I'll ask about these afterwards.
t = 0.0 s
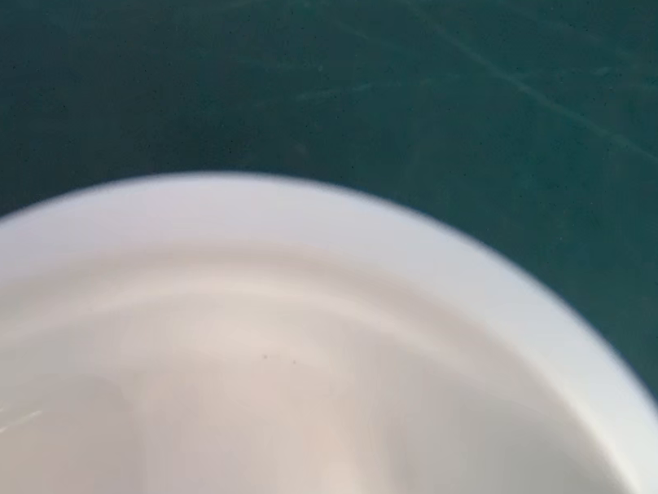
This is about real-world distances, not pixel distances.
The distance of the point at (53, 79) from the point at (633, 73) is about 0.11 m.
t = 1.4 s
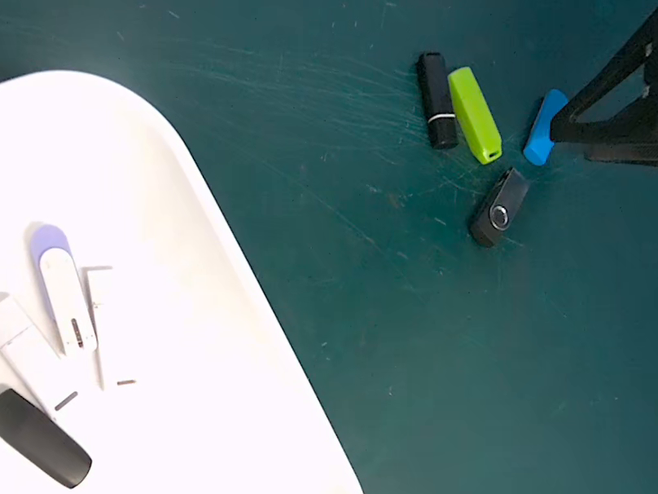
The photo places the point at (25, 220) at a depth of 0.24 m.
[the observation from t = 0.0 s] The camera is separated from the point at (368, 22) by 0.12 m.
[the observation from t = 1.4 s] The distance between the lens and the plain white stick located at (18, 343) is 0.22 m.
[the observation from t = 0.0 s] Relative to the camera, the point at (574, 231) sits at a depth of 0.12 m.
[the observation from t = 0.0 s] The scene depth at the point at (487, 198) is 0.12 m.
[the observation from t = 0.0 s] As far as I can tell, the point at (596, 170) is 0.12 m from the camera.
